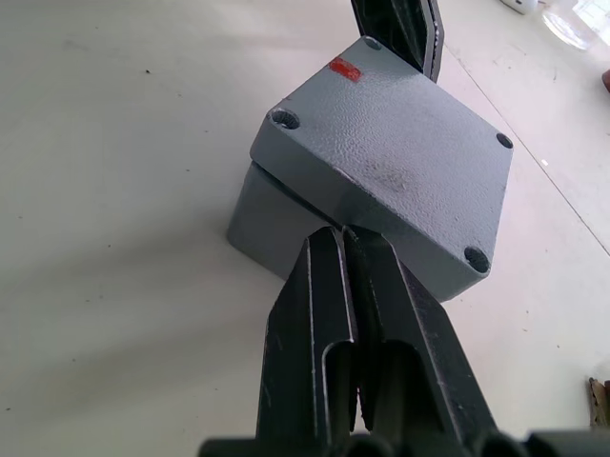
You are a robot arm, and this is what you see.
estimated depth of the point at (445, 347) ... 64 millimeters
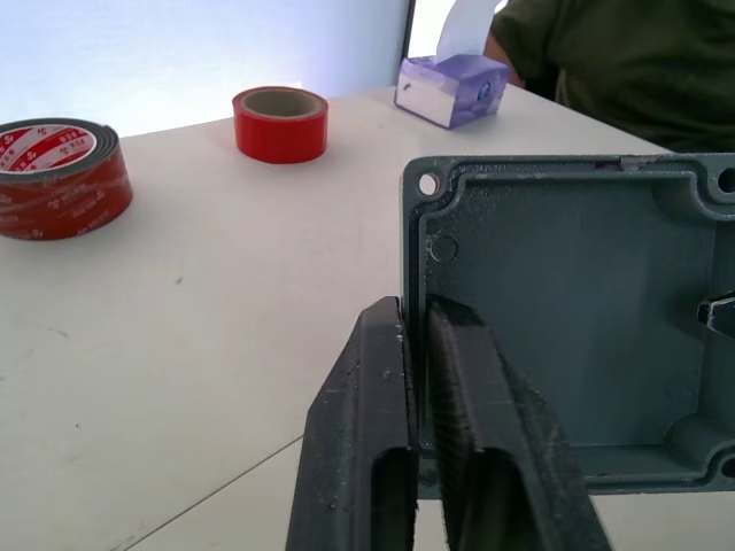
estimated depth of the point at (710, 483) ... 97 millimeters
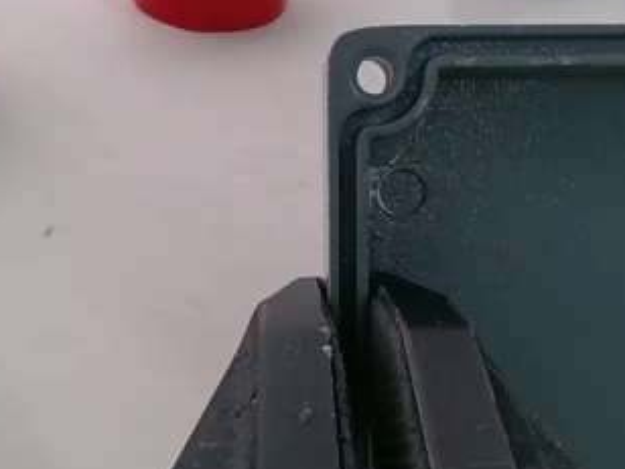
estimated depth of the point at (522, 419) ... 69 millimeters
